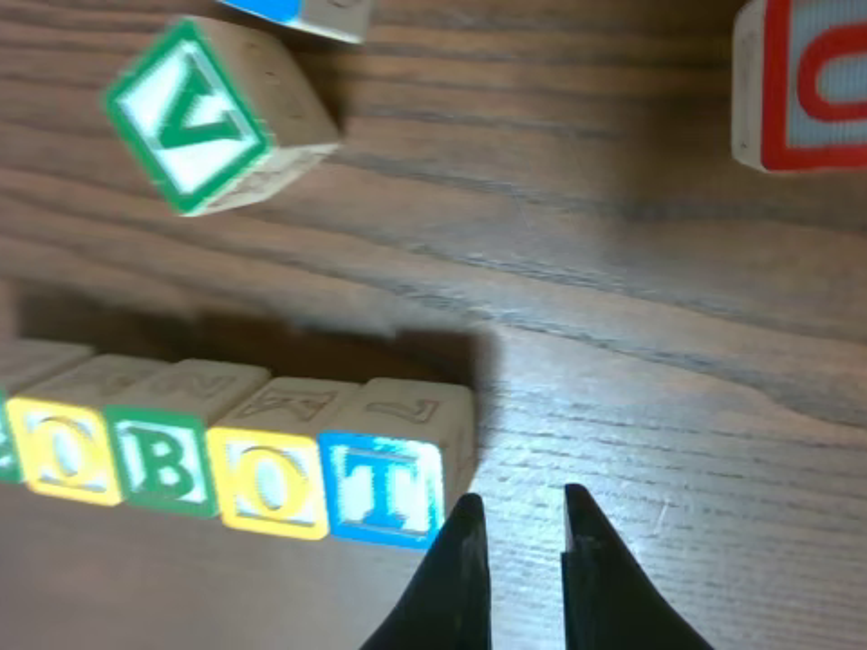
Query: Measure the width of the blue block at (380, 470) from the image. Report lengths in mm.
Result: ~29 mm
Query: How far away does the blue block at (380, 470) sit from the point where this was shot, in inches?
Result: ~5.2 in
